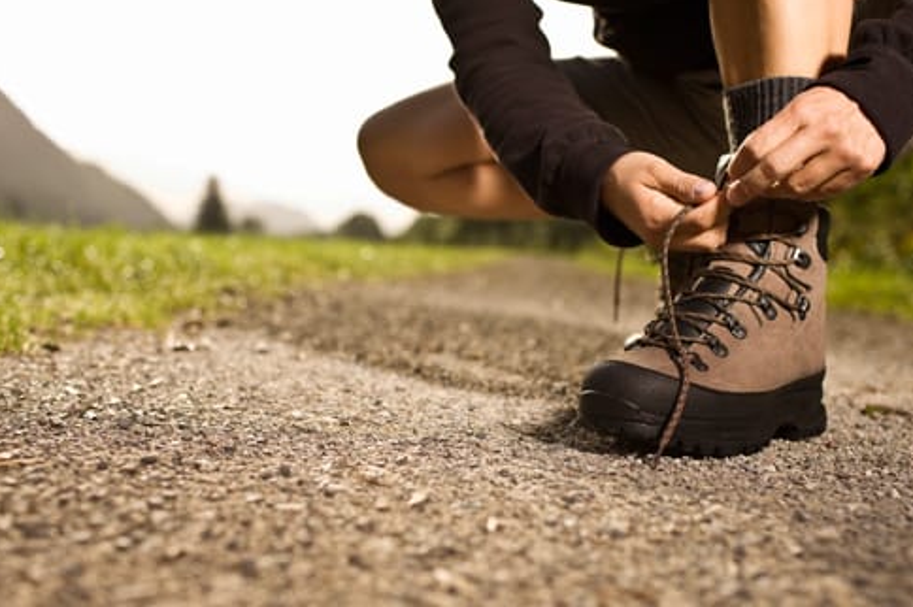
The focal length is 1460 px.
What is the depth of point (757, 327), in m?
1.102
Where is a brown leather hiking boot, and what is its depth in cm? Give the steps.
Pixel: (729, 345)
Endpoints: (642, 443), (827, 215)
Size in pixels = √((827 − 642)² + (443 − 215)²) = 294 px
Actual size ≈ 22.2 cm
Distance = focal length × actual size ÷ size in pixels = 1460 × 22.2 ÷ 294 = 110.2 cm
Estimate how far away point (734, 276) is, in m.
1.111
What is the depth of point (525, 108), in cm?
111.9
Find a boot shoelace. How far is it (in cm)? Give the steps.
Pixel: (719, 306)
Endpoints: (653, 455), (787, 240)
Size in pixels = √((787 − 653)² + (455 − 240)²) = 253 px
Actual size ≈ 19.2 cm
Distance = focal length × actual size ÷ size in pixels = 1460 × 19.2 ÷ 253 = 110.8 cm
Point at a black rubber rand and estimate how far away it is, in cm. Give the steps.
Pixel: (700, 411)
Endpoints: (580, 404), (825, 421)
Size in pixels = √((825 − 580)² + (421 − 404)²) = 246 px
Actual size ≈ 18.1 cm
Distance = focal length × actual size ÷ size in pixels = 1460 × 18.1 ÷ 246 = 107.4 cm
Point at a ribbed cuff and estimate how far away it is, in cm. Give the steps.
Pixel: (757, 104)
Endpoints: (727, 125), (808, 78)
Size in pixels = √((808 − 727)² + (125 − 78)²) = 94 px
Actual size ≈ 7.1 cm
Distance = focal length × actual size ÷ size in pixels = 1460 × 7.1 ÷ 94 = 110.3 cm
